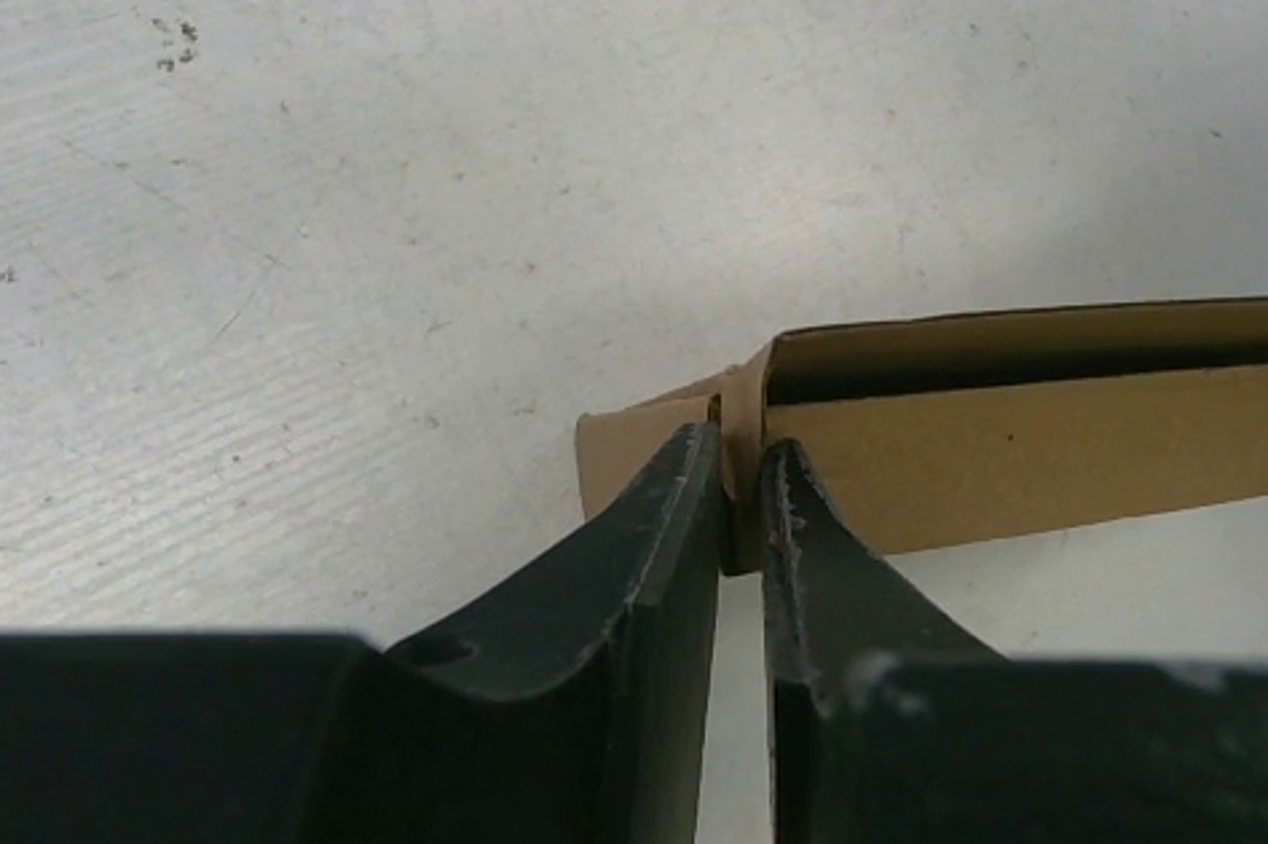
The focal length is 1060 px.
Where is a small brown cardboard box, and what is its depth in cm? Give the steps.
Location: (998, 424)
Endpoints: (984, 315), (1011, 533)
Apparent size = √((1011 - 984)² + (533 - 315)²) = 220 px
True size ≈ 3.5 cm
Depth = focal length · true size / apparent size = 1060 · 3.5 / 220 = 16.9 cm
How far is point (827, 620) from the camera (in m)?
0.082
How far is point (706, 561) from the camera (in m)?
0.131
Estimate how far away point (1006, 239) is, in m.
0.281
